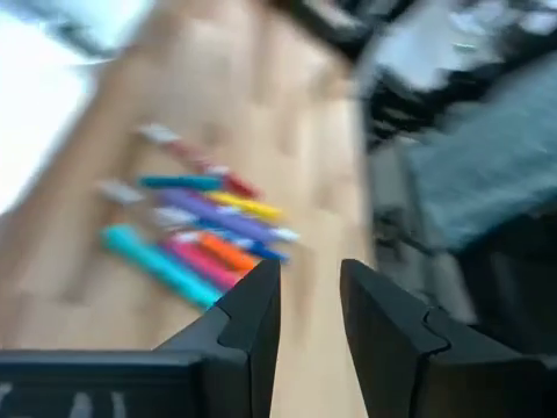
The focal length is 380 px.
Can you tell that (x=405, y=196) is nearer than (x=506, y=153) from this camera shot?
No

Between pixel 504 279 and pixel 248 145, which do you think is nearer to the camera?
pixel 248 145

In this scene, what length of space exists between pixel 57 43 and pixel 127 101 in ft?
0.252

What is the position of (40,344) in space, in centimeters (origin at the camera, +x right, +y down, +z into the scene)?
(-15.1, 8.6, 23.8)

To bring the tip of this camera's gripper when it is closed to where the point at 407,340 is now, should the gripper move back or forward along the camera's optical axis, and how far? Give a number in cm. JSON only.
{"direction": "back", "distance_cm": 4.5}

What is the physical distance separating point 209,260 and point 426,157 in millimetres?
2629

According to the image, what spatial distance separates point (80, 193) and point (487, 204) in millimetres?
2382

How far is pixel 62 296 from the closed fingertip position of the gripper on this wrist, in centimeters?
22.2

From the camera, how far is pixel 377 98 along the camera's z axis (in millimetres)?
844

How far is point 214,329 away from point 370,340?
3.7cm

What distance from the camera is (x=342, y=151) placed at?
0.586 meters

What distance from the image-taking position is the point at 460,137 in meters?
2.482

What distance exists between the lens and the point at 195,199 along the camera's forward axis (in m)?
0.356

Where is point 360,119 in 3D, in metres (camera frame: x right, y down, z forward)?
(0.148, -0.163, 0.679)

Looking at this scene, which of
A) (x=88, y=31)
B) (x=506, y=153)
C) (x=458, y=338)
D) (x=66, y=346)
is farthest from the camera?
(x=506, y=153)

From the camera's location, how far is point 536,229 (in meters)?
1.957

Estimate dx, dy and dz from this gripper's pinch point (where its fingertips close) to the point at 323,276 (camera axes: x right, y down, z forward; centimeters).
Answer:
(3.9, 5.7, 31.6)

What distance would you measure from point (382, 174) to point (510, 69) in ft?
5.931

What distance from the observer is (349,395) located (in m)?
0.368

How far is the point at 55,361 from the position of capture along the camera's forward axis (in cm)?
3.4

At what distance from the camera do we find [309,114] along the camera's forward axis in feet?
1.894

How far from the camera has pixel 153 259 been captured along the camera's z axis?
0.982ft

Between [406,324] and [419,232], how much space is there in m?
2.570

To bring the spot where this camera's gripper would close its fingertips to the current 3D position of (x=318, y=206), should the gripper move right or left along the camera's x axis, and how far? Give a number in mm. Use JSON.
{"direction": "right", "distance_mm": 40}

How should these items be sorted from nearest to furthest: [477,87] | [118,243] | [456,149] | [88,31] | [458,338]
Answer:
[458,338], [118,243], [88,31], [477,87], [456,149]

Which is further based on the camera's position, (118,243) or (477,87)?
(477,87)

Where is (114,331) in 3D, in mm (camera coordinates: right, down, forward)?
(-117, 87, 268)
